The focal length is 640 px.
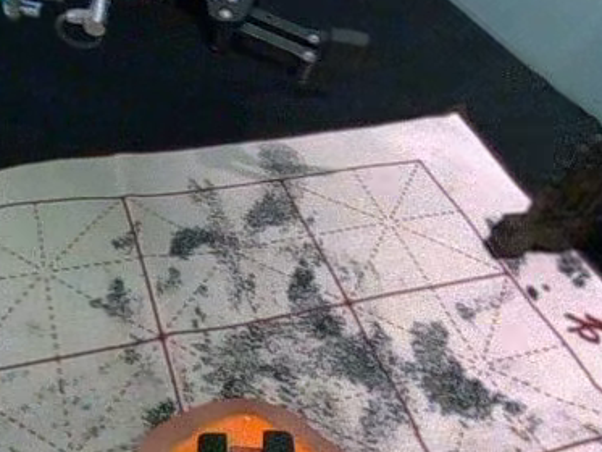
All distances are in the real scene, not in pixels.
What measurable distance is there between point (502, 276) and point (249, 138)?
17.7 centimetres

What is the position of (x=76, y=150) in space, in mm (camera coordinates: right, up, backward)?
(-139, 47, -382)

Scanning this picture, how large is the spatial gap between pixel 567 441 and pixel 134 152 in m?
0.280

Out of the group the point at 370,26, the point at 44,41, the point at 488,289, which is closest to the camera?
the point at 488,289

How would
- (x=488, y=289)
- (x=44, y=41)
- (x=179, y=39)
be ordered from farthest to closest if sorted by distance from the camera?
(x=179, y=39)
(x=44, y=41)
(x=488, y=289)

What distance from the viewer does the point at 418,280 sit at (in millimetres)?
355

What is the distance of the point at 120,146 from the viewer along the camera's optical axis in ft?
1.290

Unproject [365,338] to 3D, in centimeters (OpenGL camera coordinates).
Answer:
(3.1, -5.6, -32.0)

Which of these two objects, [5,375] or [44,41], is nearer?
[5,375]

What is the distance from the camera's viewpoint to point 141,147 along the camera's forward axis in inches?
15.57

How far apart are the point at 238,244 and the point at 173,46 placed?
0.214 meters

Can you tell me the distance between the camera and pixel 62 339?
0.938ft

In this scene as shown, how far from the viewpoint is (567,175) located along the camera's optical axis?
350 millimetres

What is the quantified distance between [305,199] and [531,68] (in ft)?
0.888

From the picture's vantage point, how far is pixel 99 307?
302 mm

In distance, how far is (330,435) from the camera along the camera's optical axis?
27.8cm

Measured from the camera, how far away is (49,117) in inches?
15.79

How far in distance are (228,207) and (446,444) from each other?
6.80 inches

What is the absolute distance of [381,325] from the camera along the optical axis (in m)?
0.327

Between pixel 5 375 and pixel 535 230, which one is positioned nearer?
pixel 5 375

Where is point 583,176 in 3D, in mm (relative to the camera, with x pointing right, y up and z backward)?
(144, 25, -350)

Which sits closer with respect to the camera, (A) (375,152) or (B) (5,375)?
(B) (5,375)

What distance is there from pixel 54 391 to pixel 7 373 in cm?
2.4
